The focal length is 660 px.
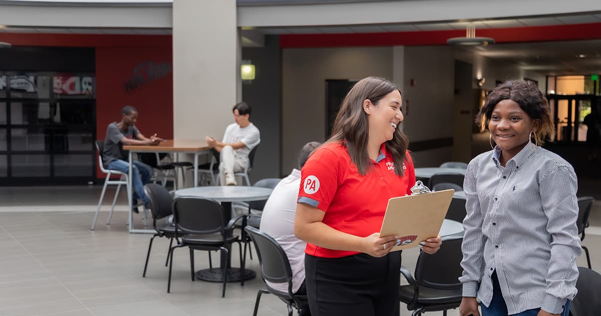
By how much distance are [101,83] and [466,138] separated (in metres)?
9.78

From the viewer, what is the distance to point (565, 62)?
20.2 meters

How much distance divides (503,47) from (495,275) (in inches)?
569

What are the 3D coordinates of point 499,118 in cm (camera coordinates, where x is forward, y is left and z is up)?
(228, -69, 14)

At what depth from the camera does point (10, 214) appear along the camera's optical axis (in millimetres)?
9727

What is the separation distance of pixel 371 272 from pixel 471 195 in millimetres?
470

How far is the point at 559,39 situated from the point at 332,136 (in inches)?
386

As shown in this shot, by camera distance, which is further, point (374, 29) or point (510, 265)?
point (374, 29)

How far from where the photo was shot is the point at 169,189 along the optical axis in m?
12.9

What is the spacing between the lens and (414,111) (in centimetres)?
1401

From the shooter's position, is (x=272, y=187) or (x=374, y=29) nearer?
(x=272, y=187)

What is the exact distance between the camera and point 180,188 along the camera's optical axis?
31.1ft

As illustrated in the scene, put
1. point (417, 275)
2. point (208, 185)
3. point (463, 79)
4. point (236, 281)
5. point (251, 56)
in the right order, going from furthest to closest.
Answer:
1. point (463, 79)
2. point (251, 56)
3. point (208, 185)
4. point (236, 281)
5. point (417, 275)

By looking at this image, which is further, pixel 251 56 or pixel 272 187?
pixel 251 56

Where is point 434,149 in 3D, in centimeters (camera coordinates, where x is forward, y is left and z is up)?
(1559, -318, 20)

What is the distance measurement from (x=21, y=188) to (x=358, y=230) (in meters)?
12.3

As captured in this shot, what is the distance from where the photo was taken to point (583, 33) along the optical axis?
10.8 meters

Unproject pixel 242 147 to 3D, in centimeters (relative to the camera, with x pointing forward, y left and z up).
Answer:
(866, 77, 14)

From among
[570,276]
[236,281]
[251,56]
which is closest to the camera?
[570,276]

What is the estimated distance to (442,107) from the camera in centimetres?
1605

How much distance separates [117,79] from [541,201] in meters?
12.4

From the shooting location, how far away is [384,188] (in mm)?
2340

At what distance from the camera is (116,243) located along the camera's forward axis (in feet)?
25.0
